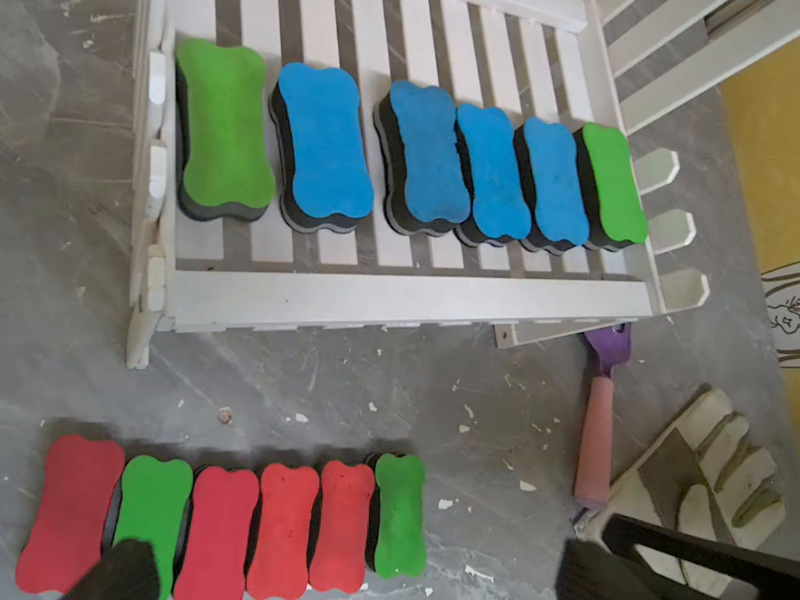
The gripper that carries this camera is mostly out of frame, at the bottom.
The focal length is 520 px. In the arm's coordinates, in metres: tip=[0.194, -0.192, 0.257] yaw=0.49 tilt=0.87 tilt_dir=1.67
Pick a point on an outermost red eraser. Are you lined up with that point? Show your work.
Outermost red eraser: at (61, 553)
Spot straight below the gripper: (183, 495)
Offset right in the picture: about -0.058 m
Offset up in the picture: about -0.024 m
Picture right, in the arm's axes = (cos(yaw), sin(yaw)) = (cos(0.49), sin(0.49)) = (0.882, 0.471)
Picture up, in the arm's axes = (-sin(yaw), cos(yaw)) = (-0.471, 0.882)
Move = offset right * picture right + offset up * picture up = -0.058 * (0.882, 0.471) + (-0.024) * (-0.471, 0.882) = (-0.040, -0.048) m
Goal = tip + move = (0.194, -0.192) + (-0.040, -0.048) = (0.154, -0.240) m
Distance to move = sqrt((-0.040)^2 + (-0.048)^2) = 0.062 m
Lined up (within 0.02 m)? 0.062 >= 0.02, so no
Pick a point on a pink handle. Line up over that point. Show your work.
Pink handle: at (594, 460)
Spot straight below the gripper: (183, 495)
Offset right in the picture: about 0.327 m
Offset up in the picture: about 0.017 m
Picture right, in the arm's axes = (cos(yaw), sin(yaw)) = (cos(0.49), sin(0.49)) = (0.882, 0.471)
Picture up, in the arm's axes = (-sin(yaw), cos(yaw)) = (-0.471, 0.882)
Move = offset right * picture right + offset up * picture up = 0.327 * (0.882, 0.471) + 0.017 * (-0.471, 0.882) = (0.280, 0.169) m
Goal = tip + move = (0.194, -0.192) + (0.280, 0.169) = (0.474, -0.023) m
Distance to move = sqrt(0.280^2 + 0.169^2) = 0.327 m
Lined up to begin with (within 0.02 m)? 0.327 >= 0.02, so no
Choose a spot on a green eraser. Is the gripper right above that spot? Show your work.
Green eraser: at (400, 470)
Spot straight below the gripper: (183, 495)
Offset right in the picture: about 0.141 m
Offset up in the picture: about 0.012 m
Picture right, in the arm's axes = (cos(yaw), sin(yaw)) = (cos(0.49), sin(0.49)) = (0.882, 0.471)
Picture up, in the arm's axes = (-sin(yaw), cos(yaw)) = (-0.471, 0.882)
Move = offset right * picture right + offset up * picture up = 0.141 * (0.882, 0.471) + 0.012 * (-0.471, 0.882) = (0.119, 0.077) m
Goal = tip + move = (0.194, -0.192) + (0.119, 0.077) = (0.313, -0.115) m
Distance to move = sqrt(0.119^2 + 0.077^2) = 0.142 m
Lined up (within 0.02 m)? 0.142 >= 0.02, so no
